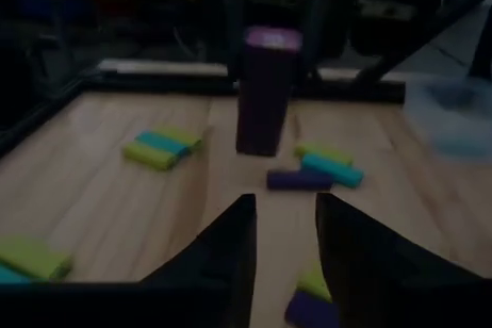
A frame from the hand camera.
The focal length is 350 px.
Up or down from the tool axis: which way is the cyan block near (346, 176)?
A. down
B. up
A. down
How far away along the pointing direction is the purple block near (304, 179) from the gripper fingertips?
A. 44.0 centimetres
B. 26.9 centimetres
B. 26.9 centimetres
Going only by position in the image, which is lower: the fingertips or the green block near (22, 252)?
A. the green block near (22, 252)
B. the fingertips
A. the green block near (22, 252)
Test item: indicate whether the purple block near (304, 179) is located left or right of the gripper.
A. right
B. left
A. right
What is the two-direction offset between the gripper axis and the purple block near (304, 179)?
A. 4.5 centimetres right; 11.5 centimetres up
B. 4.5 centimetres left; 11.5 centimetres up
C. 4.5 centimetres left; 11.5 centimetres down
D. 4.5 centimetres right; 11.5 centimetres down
D. 4.5 centimetres right; 11.5 centimetres down
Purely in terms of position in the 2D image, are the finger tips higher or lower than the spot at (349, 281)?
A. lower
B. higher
B. higher
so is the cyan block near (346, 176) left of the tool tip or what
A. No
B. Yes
A. No
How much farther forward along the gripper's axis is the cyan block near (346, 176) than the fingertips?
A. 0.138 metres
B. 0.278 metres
B. 0.278 metres
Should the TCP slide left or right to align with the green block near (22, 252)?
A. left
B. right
A. left
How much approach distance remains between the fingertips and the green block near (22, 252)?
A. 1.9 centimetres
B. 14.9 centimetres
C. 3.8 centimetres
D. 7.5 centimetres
B. 14.9 centimetres
